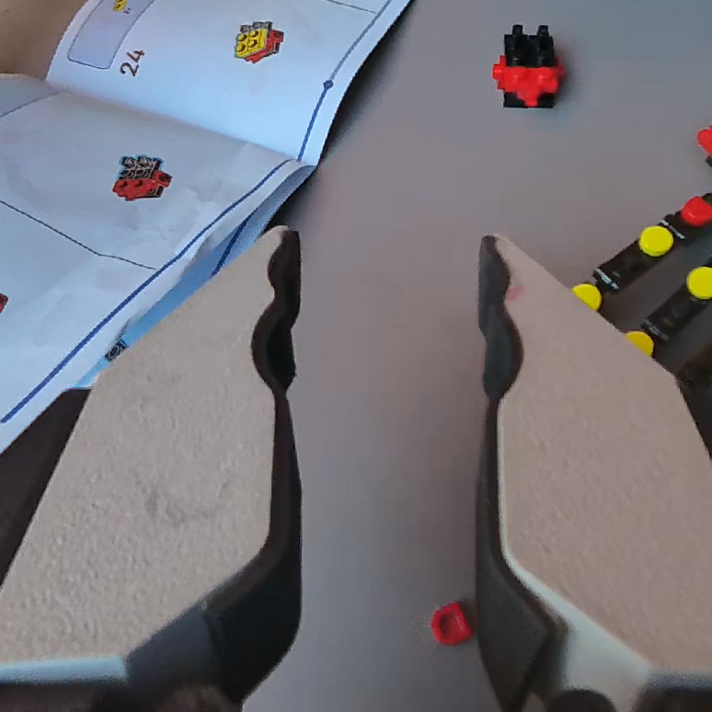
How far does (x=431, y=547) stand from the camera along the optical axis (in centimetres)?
17.6

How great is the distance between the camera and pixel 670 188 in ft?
0.71

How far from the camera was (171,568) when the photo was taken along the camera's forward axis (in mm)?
74

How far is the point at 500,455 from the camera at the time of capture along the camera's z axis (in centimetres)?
8.4

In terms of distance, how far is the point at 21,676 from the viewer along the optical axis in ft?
0.22
